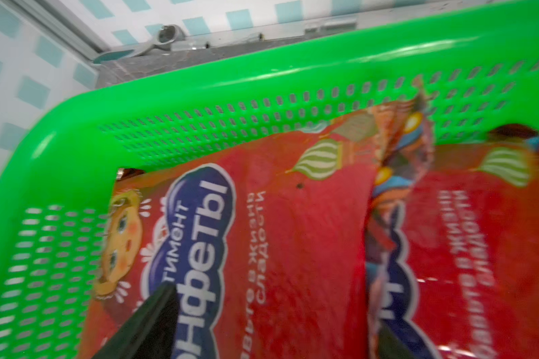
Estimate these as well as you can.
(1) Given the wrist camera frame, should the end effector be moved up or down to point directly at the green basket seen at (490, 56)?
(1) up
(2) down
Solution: 1
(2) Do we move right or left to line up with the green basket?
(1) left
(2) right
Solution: 2
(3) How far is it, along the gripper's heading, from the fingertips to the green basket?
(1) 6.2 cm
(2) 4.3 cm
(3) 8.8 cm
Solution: 2
